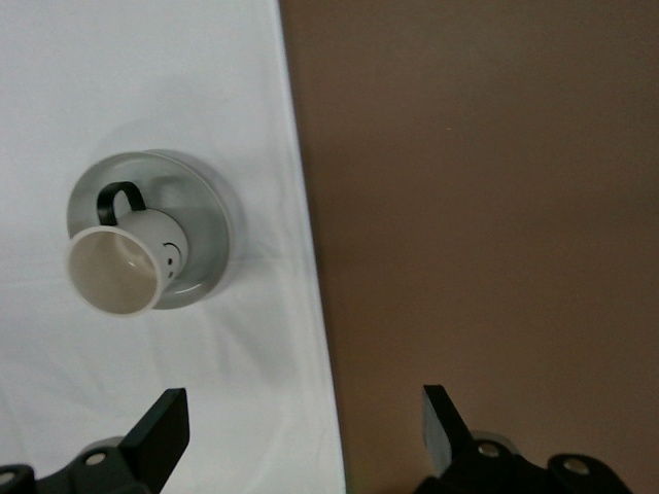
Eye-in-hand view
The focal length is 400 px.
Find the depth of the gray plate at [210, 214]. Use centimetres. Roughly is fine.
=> Its depth is about 44 centimetres.
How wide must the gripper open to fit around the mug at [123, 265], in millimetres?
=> That'd be about 88 millimetres.
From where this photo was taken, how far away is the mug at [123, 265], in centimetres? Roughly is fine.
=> The depth is 47 centimetres.
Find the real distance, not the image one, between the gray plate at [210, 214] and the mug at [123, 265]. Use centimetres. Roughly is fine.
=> Looks like 13 centimetres.
